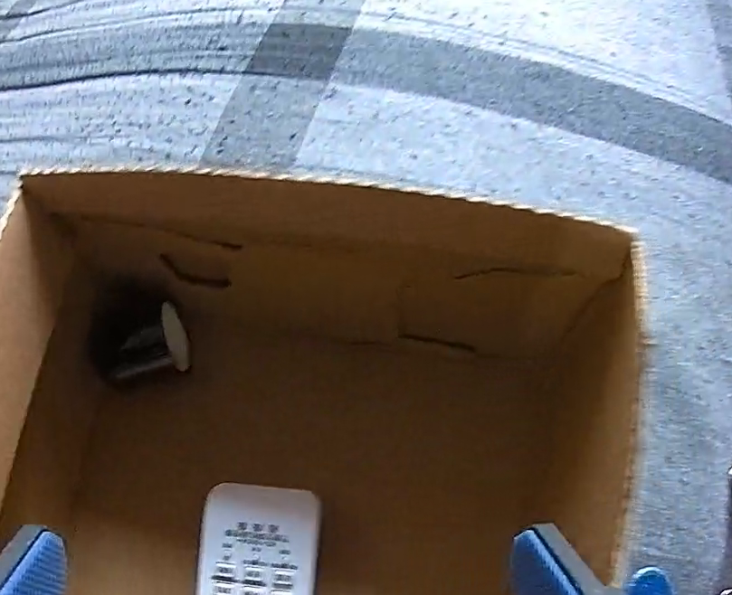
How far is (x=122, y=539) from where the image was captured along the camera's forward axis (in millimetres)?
222

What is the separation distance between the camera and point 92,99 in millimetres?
338

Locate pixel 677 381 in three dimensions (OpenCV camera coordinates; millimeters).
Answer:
(158, 36, 247)

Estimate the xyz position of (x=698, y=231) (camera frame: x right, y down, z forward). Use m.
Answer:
(0.192, -0.044, 0.279)

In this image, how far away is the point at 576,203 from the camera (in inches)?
11.29

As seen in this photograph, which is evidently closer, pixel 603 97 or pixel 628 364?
pixel 628 364

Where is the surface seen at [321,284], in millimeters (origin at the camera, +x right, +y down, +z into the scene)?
(-17, -5, 218)

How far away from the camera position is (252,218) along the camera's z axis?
0.597 ft

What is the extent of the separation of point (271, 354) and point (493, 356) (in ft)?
0.336

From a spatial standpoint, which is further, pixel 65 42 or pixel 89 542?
pixel 65 42

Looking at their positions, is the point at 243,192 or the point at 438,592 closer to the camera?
the point at 243,192

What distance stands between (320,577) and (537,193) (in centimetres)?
22.0

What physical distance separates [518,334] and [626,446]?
9.2cm

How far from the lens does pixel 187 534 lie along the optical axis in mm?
223

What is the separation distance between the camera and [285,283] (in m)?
0.223

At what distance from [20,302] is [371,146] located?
199 millimetres

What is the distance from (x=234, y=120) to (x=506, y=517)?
26.0cm

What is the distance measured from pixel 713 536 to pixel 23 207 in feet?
1.101

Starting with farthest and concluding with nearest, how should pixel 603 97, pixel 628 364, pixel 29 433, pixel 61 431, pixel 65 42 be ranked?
pixel 65 42
pixel 603 97
pixel 61 431
pixel 29 433
pixel 628 364

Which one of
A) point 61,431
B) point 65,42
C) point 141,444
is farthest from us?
point 65,42

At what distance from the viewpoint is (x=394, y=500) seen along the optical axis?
22.9 centimetres

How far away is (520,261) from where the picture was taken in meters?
0.174

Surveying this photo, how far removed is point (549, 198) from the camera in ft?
0.945
